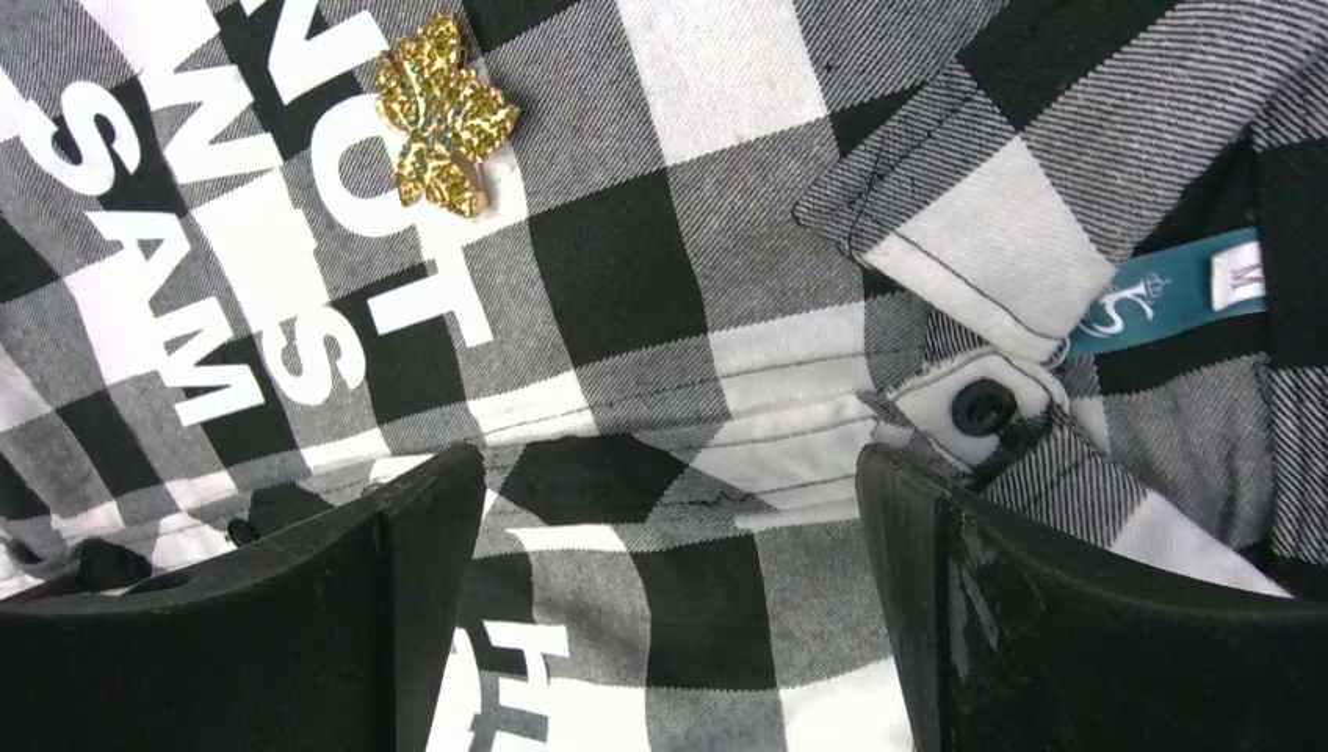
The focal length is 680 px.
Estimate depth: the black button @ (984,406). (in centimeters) It's about 13.6 cm away.
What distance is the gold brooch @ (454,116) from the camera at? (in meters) Somewhere near 0.155 m.
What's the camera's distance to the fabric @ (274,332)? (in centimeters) I'd estimate 19.9 cm.
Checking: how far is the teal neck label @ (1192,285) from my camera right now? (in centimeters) Close to 11.9 cm.
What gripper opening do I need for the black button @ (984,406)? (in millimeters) 12 mm
